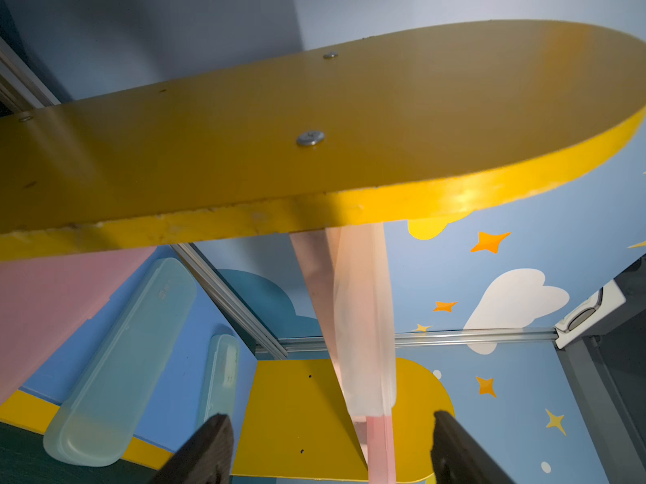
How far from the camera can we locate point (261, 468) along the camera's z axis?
1.490 feet

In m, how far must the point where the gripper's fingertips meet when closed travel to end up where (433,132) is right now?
0.10

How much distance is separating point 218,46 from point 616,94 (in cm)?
33.0

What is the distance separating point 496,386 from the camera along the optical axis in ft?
2.43

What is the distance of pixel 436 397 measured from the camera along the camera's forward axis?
476mm

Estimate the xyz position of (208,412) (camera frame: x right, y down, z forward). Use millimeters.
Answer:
(-171, 240, 398)

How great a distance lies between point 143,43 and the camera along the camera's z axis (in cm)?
30.6

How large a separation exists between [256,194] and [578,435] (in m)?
1.00

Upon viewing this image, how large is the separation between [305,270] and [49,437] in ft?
0.95

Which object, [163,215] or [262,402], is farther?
[262,402]

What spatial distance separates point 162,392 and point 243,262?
286 millimetres

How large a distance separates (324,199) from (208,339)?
0.44 m

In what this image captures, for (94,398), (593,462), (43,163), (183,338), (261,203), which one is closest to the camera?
(261,203)

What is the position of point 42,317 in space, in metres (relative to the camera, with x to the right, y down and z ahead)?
(-0.220, 0.056, 0.217)

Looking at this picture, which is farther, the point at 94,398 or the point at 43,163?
the point at 94,398

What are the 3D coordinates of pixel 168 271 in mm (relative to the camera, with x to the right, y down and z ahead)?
(-196, 36, 350)

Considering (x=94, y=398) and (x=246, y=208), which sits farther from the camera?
(x=94, y=398)

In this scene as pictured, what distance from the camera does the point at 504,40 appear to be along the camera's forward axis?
5.64 inches

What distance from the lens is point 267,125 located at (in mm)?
126

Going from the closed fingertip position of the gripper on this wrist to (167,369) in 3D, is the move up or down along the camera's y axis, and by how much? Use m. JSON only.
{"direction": "down", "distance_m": 0.100}

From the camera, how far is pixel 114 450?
0.842 ft

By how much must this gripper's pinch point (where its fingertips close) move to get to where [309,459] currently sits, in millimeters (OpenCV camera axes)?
(-28, 297, 358)

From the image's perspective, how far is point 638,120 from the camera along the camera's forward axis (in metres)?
0.08

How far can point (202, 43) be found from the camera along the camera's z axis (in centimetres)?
30.2

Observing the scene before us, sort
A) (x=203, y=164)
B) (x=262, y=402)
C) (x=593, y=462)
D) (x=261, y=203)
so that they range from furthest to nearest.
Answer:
(x=593, y=462), (x=262, y=402), (x=203, y=164), (x=261, y=203)

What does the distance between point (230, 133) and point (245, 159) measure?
0.03 meters

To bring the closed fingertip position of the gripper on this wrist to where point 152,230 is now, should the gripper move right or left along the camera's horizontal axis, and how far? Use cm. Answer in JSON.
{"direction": "left", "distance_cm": 6.1}
